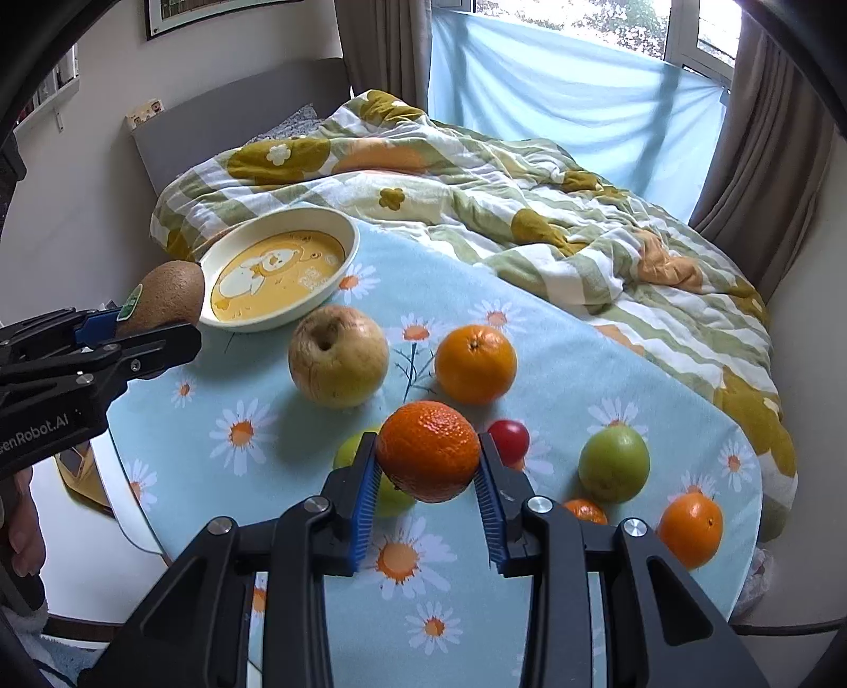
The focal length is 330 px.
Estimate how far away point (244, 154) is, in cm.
73.3
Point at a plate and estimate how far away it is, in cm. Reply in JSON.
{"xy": [350, 249], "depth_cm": 31.4}
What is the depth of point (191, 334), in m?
0.117
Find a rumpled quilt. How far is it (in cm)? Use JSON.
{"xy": [477, 186], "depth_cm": 76.6}
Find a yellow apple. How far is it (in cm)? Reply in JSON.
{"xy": [338, 356], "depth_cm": 19.5}
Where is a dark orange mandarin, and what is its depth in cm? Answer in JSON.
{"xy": [428, 450], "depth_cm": 9.5}
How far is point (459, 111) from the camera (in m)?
1.223
